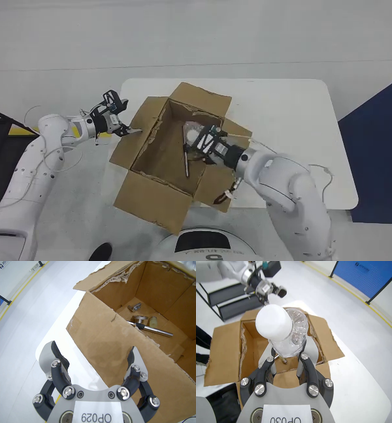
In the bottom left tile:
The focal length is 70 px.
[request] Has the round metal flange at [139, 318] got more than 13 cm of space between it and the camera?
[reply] Yes
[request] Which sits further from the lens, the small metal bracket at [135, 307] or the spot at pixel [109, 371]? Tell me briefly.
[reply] The small metal bracket at [135, 307], by depth.
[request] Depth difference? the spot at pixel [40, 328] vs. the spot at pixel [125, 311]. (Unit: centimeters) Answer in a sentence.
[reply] I'd say 91.3 cm.
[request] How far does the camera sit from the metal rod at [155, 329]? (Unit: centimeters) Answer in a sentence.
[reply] I'd estimate 24.9 cm.
